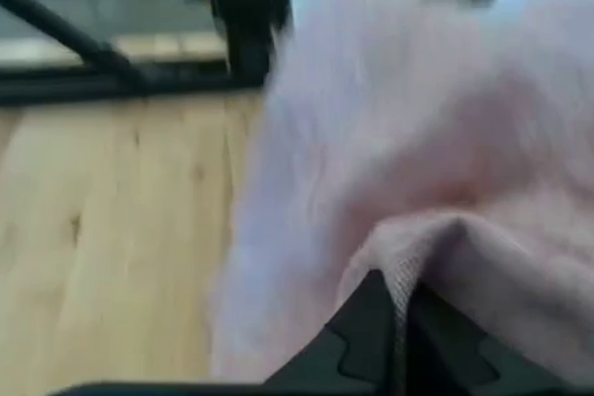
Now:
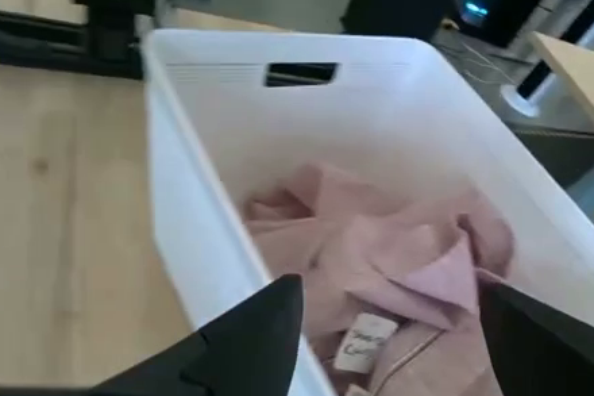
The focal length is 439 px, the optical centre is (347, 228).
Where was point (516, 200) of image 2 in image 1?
out of view
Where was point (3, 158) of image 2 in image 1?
[167, 170]
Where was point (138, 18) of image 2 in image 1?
[272, 23]
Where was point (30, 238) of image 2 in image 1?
[194, 236]
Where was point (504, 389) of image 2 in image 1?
on the gripper
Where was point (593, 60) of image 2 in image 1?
out of view
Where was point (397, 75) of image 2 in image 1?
out of view
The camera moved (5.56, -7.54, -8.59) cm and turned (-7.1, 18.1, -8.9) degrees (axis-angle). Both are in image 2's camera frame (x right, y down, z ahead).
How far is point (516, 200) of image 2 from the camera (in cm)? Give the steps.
Same point in image 1: out of view, so can't triangulate
Estimated depth ≈ 42.5 cm
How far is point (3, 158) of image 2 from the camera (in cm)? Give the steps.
Same point in image 1: (167, 170)
Lens distortion: small
Corrected for the turn = (167, 170) rotated by (7.1, -18.1, 8.9) degrees = (-16, 47)
Shift in y = 47 − 158 = -111 px
Pixels from centre = 47 − 228 = -181 px
Depth = (focal length × move down − pixels from centre × move ahead) / shift = (439 × (-7.54) − (-181) × (-8.59)) / (-111) = (-3310.06 − 1554.79) / (-111) = -4864.85 / (-111) = 43.8 cm
